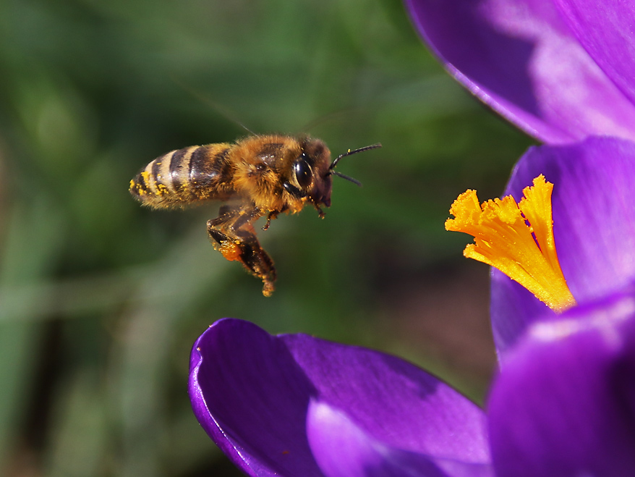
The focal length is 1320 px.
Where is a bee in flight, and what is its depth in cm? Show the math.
Pixel: (244, 189)
Endpoints: (133, 195), (359, 182)
Size in pixels = sqrt((359 - 133)**2 + (195 - 182)**2) = 226 px
Real size ~ 1.5 cm
Distance from the camera = focal length * real size / size in pixels = 1320 * 1.5 / 226 = 8.8 cm
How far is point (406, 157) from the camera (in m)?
0.112
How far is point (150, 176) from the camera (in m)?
0.085
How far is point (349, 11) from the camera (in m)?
0.108
